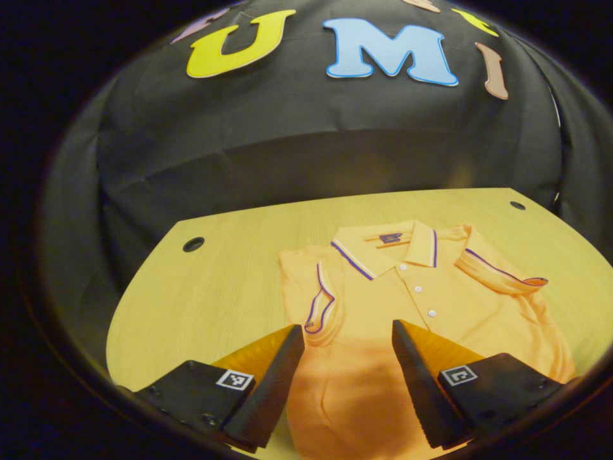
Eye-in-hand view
The real-world distance between the surface at 246,215 and the orange polo shirt at 421,307 is approximately 426 millimetres.
The orange polo shirt at 421,307 is at a depth of 191 millimetres.
The z-distance from the camera to the wooden table at 211,301 is 256 millimetres.
Straight-line distance, the surface at 179,193 to the wooden table at 211,301: 475 millimetres.
Looking through the camera, the surface at 434,242 is about 271 millimetres away.
Straight-line distance, the surface at 447,145 to the surface at 505,264: 435 millimetres.
